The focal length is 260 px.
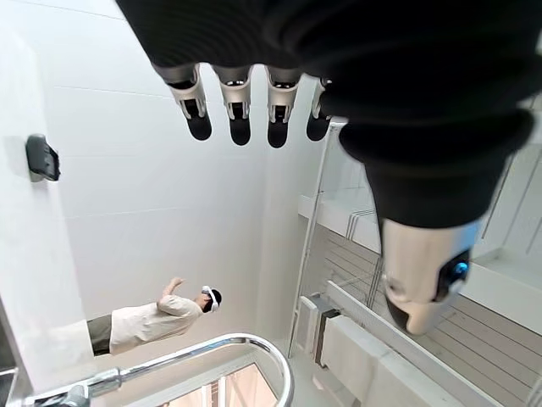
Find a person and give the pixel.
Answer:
(157, 320)

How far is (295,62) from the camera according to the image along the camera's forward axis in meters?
0.083

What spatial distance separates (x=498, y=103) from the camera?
0.289 feet

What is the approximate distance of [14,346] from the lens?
42.6 cm

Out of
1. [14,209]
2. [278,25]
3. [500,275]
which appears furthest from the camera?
[500,275]

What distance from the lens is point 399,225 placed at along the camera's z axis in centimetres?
14.4

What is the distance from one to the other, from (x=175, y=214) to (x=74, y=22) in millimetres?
1335

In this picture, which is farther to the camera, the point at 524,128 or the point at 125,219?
the point at 125,219

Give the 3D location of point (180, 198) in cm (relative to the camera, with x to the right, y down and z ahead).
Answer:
(-75.6, -16.1, 208.7)

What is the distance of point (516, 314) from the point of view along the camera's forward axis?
1.388m

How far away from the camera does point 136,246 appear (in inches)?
81.35

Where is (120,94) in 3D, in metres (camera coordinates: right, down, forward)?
(-1.035, -0.828, 1.761)

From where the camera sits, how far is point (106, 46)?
5.487ft

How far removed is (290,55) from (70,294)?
1078 mm

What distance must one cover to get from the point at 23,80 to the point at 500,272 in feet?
6.763

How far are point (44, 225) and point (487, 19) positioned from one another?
87.2cm

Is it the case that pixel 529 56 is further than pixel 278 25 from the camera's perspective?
Yes

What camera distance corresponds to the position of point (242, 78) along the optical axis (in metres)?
0.140
